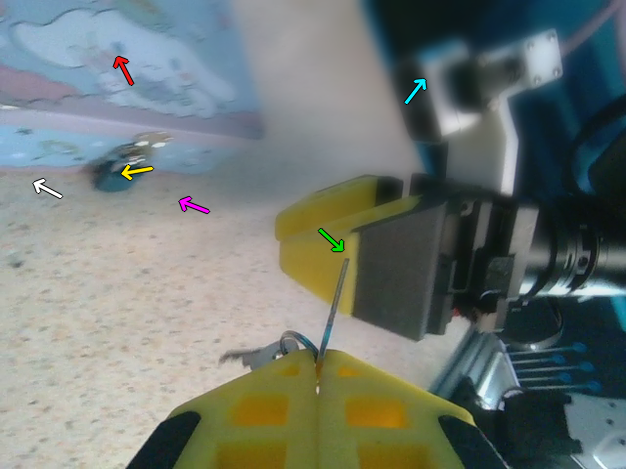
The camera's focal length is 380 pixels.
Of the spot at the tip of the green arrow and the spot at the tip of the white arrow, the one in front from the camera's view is the spot at the tip of the green arrow.
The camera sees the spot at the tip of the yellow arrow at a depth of 240 mm.
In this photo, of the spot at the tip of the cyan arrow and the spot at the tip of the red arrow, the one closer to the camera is the spot at the tip of the cyan arrow.
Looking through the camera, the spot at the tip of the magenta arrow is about 299 mm away.
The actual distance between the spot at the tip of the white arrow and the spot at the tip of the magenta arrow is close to 97 mm.
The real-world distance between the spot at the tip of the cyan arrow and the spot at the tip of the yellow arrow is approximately 187 mm.
